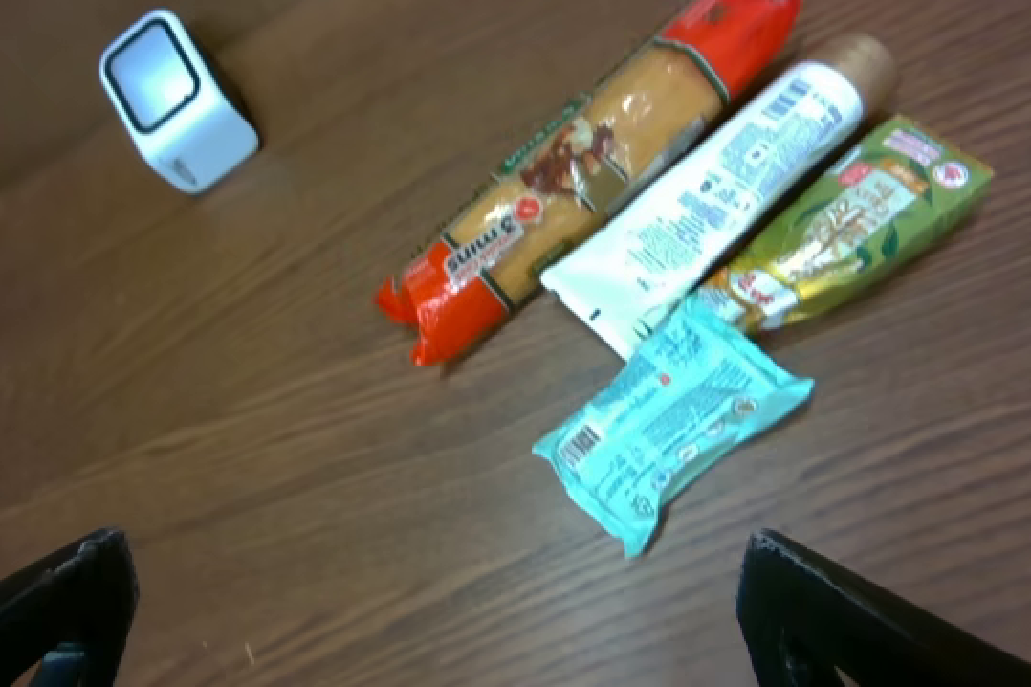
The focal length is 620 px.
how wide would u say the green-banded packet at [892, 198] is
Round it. 2 inches
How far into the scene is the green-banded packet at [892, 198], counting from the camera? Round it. 12 inches
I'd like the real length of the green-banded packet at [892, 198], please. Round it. 5 inches
